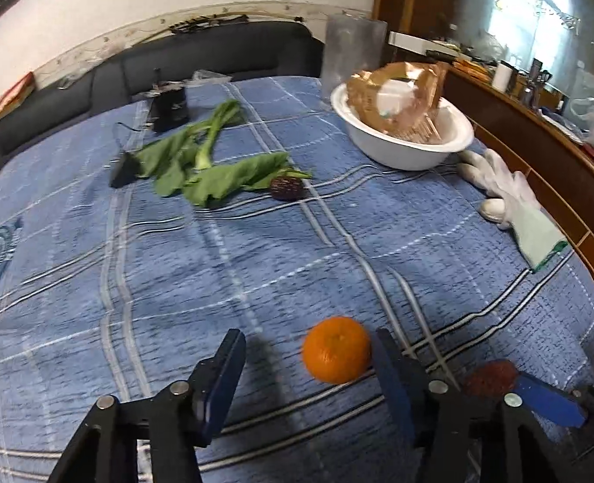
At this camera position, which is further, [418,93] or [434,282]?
[418,93]

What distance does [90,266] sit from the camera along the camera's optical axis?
0.15 metres

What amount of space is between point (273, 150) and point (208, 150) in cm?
6.6

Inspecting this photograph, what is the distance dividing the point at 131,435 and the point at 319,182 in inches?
8.47

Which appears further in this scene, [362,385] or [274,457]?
[362,385]

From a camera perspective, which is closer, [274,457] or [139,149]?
[274,457]

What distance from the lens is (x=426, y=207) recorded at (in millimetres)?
215

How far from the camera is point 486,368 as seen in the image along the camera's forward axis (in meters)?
0.10

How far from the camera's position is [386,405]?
0.361 feet

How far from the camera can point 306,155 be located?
0.832 feet

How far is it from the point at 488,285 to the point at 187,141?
30.5 centimetres

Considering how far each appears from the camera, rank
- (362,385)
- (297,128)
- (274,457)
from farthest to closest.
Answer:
(297,128)
(362,385)
(274,457)

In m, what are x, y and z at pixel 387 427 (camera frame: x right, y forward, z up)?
(0.044, 0.103, -0.090)

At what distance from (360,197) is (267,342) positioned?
13.6cm

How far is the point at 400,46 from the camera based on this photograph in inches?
27.70

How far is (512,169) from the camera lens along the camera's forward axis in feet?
1.52

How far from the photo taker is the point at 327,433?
102 millimetres

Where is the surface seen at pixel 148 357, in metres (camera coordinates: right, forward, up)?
(-0.080, 0.117, -0.060)

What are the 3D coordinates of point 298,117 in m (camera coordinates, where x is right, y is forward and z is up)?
(0.001, 0.317, 0.159)

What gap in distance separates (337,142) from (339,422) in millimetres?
249

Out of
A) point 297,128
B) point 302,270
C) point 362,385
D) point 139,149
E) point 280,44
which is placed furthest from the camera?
point 280,44

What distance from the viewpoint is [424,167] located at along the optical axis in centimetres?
23.3

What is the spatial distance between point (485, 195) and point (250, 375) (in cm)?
28.4
